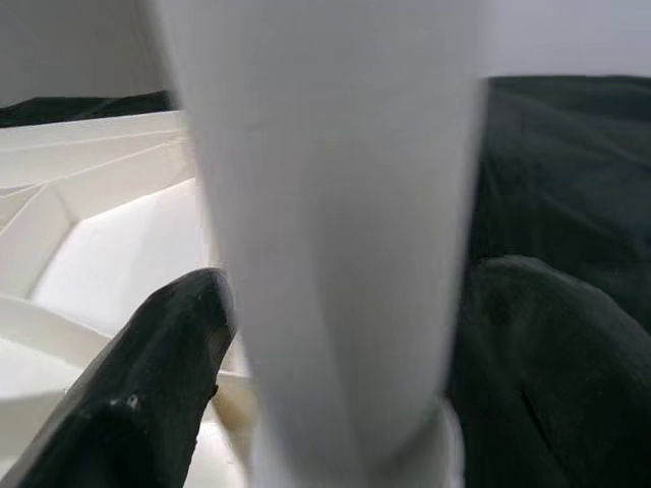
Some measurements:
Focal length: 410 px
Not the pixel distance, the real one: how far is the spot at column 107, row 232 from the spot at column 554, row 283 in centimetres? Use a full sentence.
Measured in 3D, the distance from the spot at column 107, row 232 to the spot at column 554, row 283 is 34.1 centimetres.
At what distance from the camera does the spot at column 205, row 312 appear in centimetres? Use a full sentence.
The spot at column 205, row 312 lies at roughly 7.5 centimetres from the camera.
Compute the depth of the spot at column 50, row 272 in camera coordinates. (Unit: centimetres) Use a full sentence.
The image puts the spot at column 50, row 272 at a depth of 29.6 centimetres.
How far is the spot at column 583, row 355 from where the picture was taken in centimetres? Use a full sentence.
Looking through the camera, the spot at column 583, row 355 is about 6.3 centimetres away.
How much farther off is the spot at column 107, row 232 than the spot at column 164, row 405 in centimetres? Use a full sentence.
The spot at column 107, row 232 is farther from the camera than the spot at column 164, row 405 by 27.5 centimetres.
